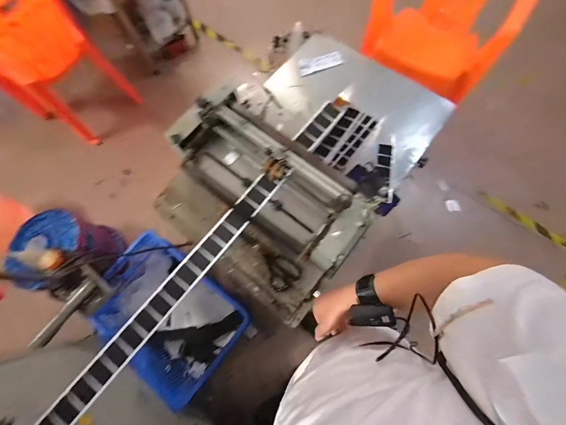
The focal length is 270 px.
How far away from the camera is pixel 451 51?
1.187 meters

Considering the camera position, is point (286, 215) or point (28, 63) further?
point (28, 63)

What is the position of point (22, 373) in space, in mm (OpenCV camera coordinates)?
(-571, 352, 592)

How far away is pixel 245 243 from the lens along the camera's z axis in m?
0.713

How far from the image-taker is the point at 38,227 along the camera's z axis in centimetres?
118.4

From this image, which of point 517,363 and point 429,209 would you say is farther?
point 429,209

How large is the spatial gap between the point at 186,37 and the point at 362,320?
1.901m

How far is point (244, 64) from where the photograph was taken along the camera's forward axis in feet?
5.889

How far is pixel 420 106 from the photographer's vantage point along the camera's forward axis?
83.7 centimetres

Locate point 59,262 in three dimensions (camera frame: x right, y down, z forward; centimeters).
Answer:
(-75.5, 16.7, 91.5)

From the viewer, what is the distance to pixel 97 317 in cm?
106.6

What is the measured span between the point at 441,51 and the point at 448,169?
532 mm

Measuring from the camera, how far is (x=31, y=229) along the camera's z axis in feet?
3.877

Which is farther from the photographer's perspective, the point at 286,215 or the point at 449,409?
the point at 286,215

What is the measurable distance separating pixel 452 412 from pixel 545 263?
4.992 feet

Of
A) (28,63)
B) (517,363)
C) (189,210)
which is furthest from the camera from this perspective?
(28,63)

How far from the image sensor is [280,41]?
1383 mm

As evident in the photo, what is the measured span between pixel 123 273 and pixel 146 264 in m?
0.097

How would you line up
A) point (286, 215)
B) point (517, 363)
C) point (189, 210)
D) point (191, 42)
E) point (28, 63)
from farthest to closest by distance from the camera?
point (191, 42) → point (28, 63) → point (189, 210) → point (286, 215) → point (517, 363)

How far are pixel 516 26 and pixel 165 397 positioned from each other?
6.572 feet

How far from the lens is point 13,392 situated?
56.6cm

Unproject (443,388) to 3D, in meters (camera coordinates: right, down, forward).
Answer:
(0.133, 0.146, 0.224)

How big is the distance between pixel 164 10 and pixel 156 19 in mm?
72
